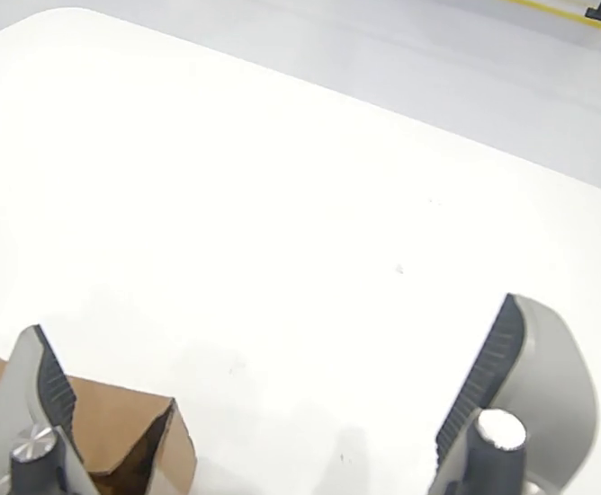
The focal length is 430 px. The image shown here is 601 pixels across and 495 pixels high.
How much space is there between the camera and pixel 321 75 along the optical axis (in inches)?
73.10

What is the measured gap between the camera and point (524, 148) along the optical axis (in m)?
1.66

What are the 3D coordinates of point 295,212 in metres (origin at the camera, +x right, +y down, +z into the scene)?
(-0.001, -0.028, 0.340)

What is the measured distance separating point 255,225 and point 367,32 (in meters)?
2.07

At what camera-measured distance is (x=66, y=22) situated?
1.666 ft

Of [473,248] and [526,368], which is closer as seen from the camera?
[526,368]

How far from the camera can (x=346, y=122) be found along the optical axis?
0.43 meters

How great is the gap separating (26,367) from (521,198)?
1.274 ft

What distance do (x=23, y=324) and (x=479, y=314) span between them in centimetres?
29.4

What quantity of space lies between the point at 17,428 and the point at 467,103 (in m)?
1.96

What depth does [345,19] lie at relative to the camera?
2199mm

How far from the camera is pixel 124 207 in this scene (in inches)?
12.63

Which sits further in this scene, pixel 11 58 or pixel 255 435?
pixel 11 58

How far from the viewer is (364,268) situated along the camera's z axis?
0.31m

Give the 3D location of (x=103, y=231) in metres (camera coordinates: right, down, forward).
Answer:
(-0.140, -0.014, 0.303)

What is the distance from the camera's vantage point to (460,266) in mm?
324

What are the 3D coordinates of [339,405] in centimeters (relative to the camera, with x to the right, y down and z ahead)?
(2.5, 8.8, 24.1)

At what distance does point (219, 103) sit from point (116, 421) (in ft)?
1.16

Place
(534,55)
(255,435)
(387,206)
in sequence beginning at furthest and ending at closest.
(534,55) > (387,206) > (255,435)

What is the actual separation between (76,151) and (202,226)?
14.1cm

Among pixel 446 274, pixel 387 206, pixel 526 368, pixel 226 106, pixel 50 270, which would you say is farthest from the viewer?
pixel 226 106

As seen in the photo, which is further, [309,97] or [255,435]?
[309,97]

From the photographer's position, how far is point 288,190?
35.6cm
